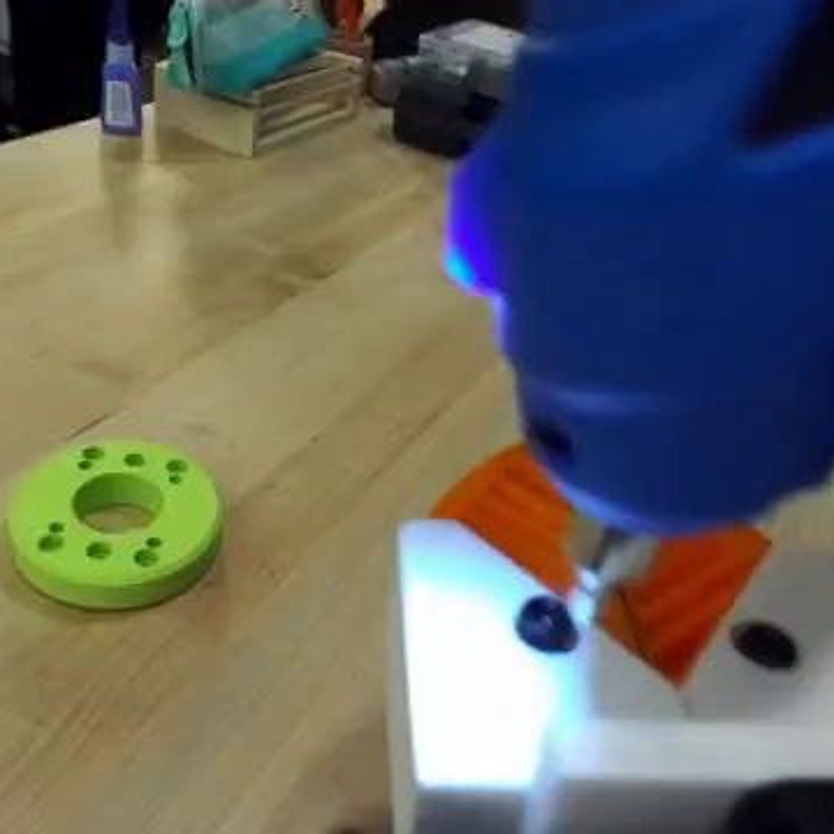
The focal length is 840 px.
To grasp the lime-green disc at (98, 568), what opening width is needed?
Approx. 3.3 inches

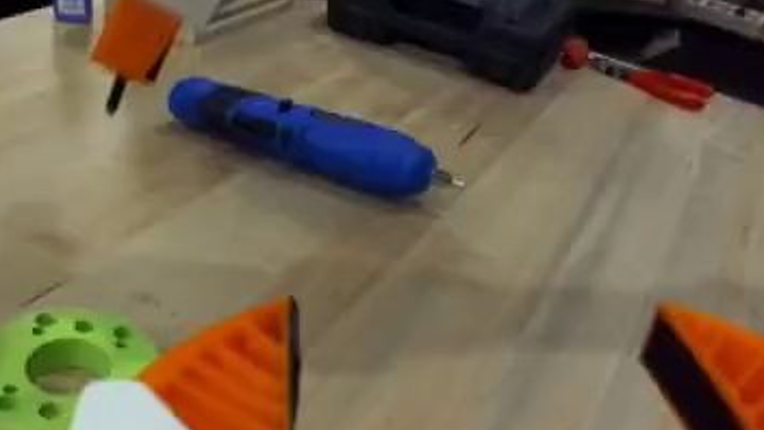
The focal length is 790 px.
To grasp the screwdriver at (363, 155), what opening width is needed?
Approx. 1.7 inches

